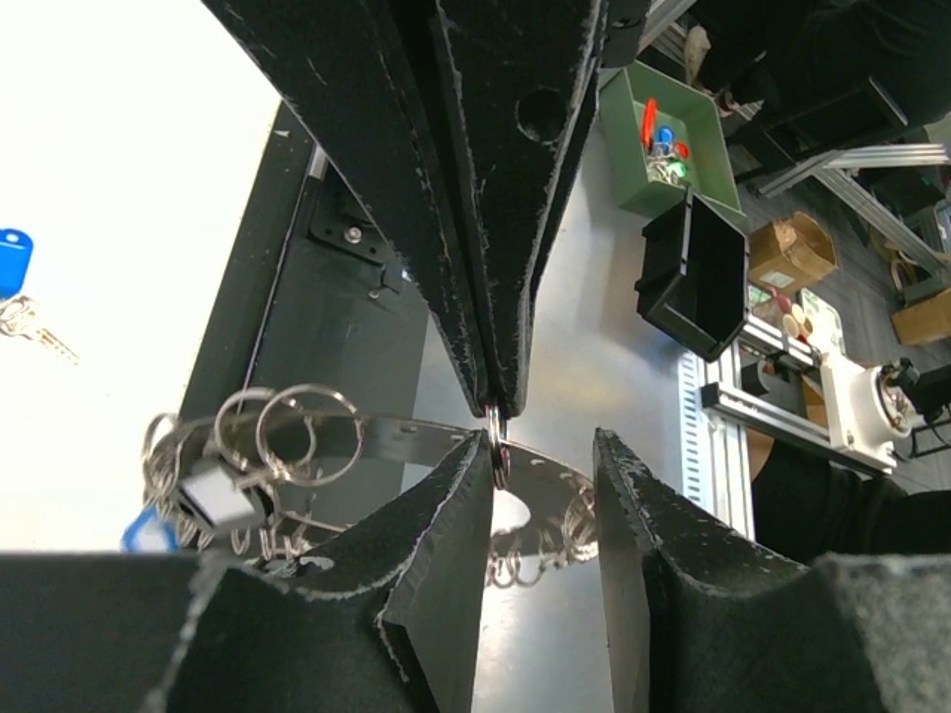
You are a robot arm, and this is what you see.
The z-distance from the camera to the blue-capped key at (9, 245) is 40 centimetres.
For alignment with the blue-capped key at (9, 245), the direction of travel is left.
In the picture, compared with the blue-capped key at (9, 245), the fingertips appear lower.
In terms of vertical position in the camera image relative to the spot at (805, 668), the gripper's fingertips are further up.
